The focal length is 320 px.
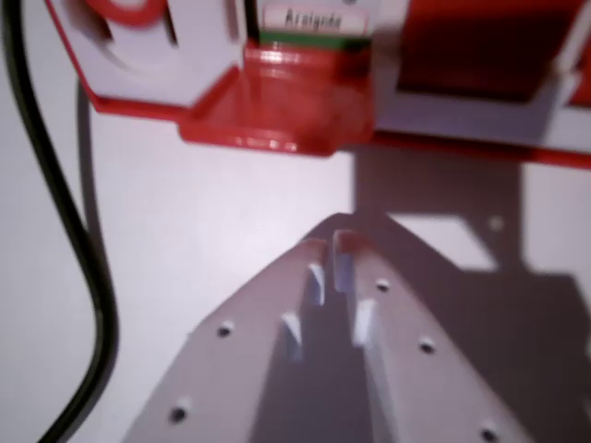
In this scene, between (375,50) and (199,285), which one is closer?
(375,50)

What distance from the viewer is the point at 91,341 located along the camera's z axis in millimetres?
94

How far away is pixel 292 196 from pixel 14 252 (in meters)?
0.087

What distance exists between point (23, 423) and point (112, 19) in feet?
0.397

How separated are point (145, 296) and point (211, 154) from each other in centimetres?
4.5

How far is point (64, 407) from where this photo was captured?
9.5cm

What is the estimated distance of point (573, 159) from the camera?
2.88 inches

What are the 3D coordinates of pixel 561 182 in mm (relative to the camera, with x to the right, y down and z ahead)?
(65, -7, 79)

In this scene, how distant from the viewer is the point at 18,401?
3.83 inches

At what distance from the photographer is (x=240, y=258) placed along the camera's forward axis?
0.290 feet

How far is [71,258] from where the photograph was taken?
9.5cm

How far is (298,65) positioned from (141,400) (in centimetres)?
10.0

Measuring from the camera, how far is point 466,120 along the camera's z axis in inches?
2.73

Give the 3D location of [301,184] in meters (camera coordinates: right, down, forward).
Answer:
(0.001, -0.007, 0.086)

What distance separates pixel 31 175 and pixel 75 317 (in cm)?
4.5

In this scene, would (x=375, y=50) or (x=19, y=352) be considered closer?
(x=375, y=50)

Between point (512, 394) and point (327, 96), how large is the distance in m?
0.086

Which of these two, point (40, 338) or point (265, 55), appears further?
point (40, 338)

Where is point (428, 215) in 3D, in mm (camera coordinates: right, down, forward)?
(34, 2, 82)

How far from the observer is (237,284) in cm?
8.8

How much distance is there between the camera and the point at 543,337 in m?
0.079
